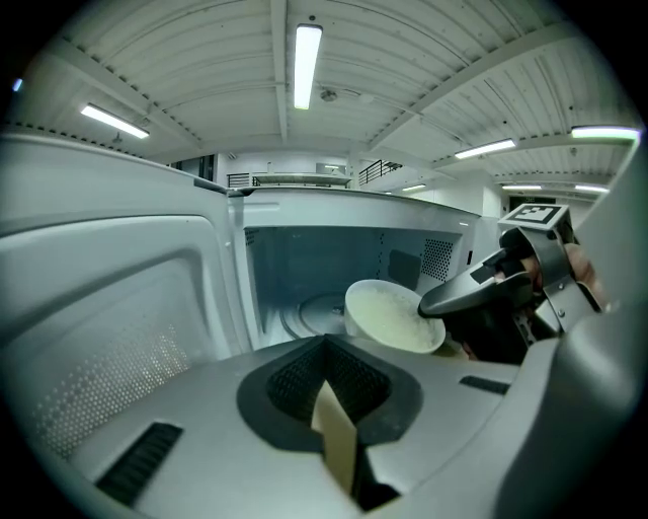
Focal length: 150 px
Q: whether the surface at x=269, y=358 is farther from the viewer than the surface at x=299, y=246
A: nope
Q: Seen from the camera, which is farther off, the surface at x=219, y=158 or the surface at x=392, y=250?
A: surface at x=219, y=158
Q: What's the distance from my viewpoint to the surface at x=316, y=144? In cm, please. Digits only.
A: 280.2
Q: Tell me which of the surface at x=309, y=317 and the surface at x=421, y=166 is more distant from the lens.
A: surface at x=421, y=166
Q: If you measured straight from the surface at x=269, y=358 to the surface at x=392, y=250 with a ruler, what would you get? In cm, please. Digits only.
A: 35.9
